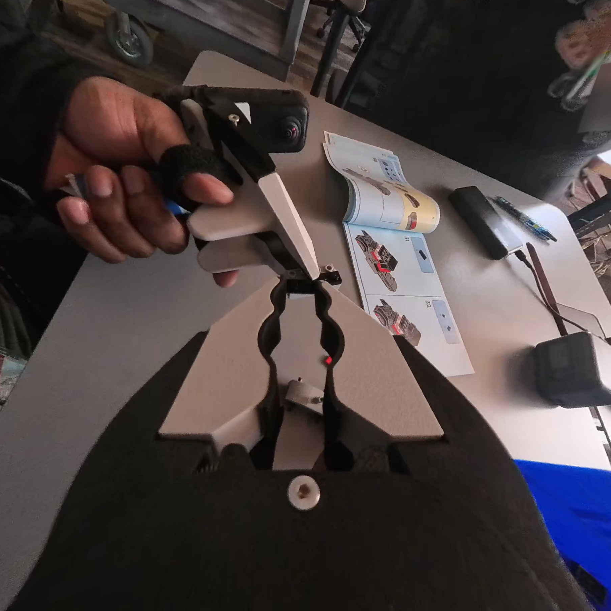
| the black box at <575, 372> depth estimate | 30.1 cm |
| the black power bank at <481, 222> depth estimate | 41.6 cm |
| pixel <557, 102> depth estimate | 47.9 cm |
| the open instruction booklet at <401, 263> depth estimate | 33.9 cm |
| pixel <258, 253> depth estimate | 18.3 cm |
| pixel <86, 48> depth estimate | 143.7 cm |
